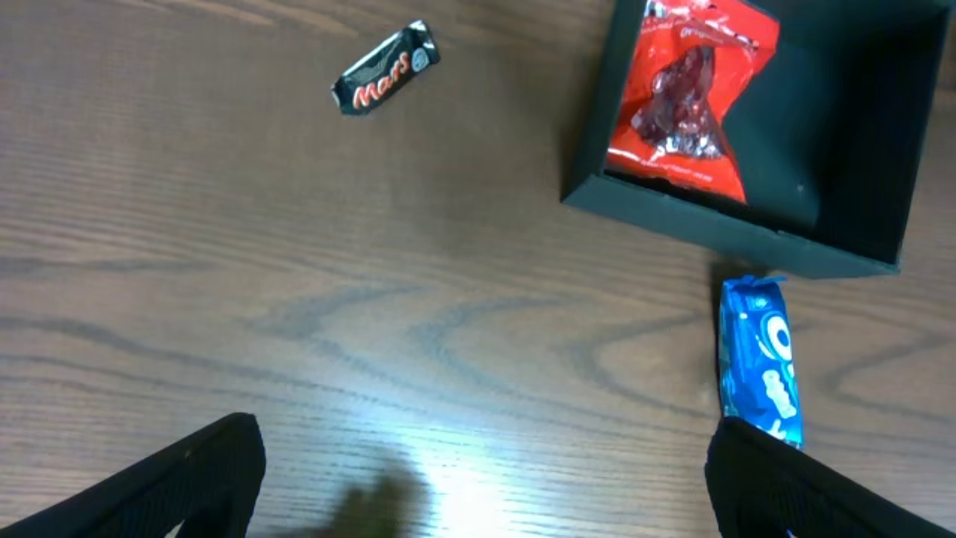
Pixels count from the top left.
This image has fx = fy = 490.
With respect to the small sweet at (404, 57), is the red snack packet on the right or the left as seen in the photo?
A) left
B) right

B

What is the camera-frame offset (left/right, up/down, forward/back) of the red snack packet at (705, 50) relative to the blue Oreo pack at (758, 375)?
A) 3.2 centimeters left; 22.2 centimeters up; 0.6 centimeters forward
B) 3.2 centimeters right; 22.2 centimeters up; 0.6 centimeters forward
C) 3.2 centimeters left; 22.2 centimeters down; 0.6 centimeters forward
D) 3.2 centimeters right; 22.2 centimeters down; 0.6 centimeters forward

A

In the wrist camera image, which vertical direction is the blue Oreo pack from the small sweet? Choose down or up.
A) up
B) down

B

